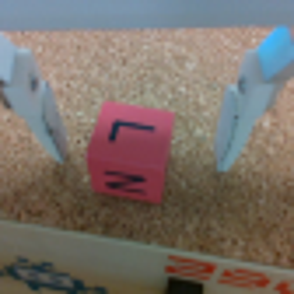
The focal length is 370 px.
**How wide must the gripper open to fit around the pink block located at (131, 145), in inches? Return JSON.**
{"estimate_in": 1.3}

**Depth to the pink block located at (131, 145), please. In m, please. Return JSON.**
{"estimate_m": 0.164}

